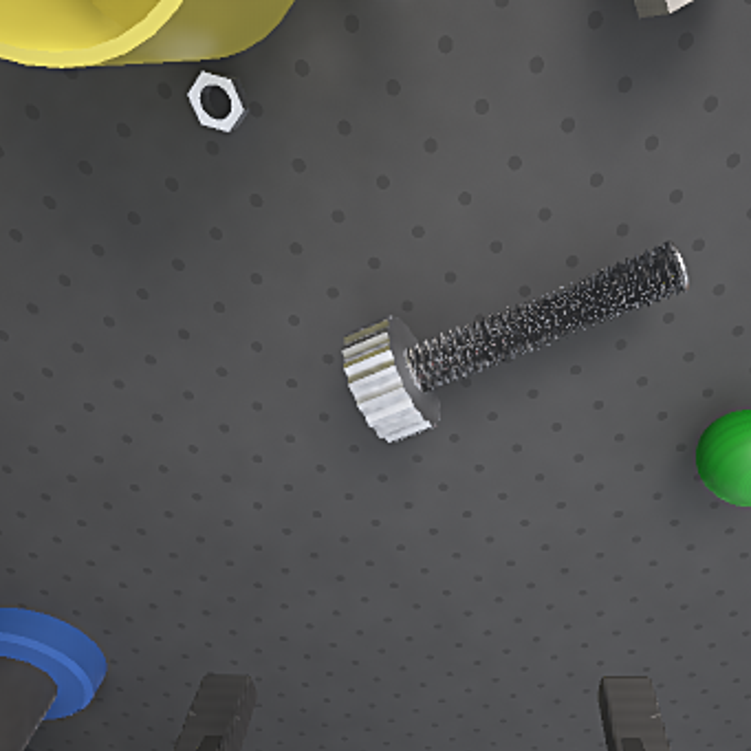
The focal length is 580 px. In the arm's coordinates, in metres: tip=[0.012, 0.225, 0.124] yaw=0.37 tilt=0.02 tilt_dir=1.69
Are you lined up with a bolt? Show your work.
Bolt: at (408, 373)
Going straight down, the gripper lands at: (446, 365)
Error right in the picture ~ -0.015 m
Error up in the picture ~ -0.003 m
Picture right, in the arm's axes = (cos(yaw), sin(yaw)) = (cos(0.37), sin(0.37)) = (0.932, 0.362)
Picture up, in the arm's axes = (-sin(yaw), cos(yaw)) = (-0.362, 0.932)
Move = error right * picture right + error up * picture up = -0.015 * (0.932, 0.362) + (-0.003) * (-0.362, 0.932) = (-0.013, -0.008) m
Goal = tip + move = (0.012, 0.225) + (-0.013, -0.008) = (-0.001, 0.217) m
Distance to move = sqrt((-0.013)**2 + (-0.008)**2) = 0.015 m
Lined up (within 0.02 m)? 0.015 < 0.02, so yes
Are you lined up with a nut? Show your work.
Nut: at (205, 109)
Going straight down, the gripper lands at: (446, 365)
Error right in the picture ~ -0.080 m
Error up in the picture ~ 0.086 m
Picture right, in the arm's axes = (cos(yaw), sin(yaw)) = (cos(0.37), sin(0.37)) = (0.932, 0.362)
Picture up, in the arm's axes = (-sin(yaw), cos(yaw)) = (-0.362, 0.932)
Move = error right * picture right + error up * picture up = -0.080 * (0.932, 0.362) + 0.086 * (-0.362, 0.932) = (-0.106, 0.051) m
Goal = tip + move = (0.012, 0.225) + (-0.106, 0.051) = (-0.094, 0.276) m
Distance to move = sqrt((-0.106)**2 + 0.051**2) = 0.118 m
Lined up (within 0.02 m)? 0.118 >= 0.02, so no
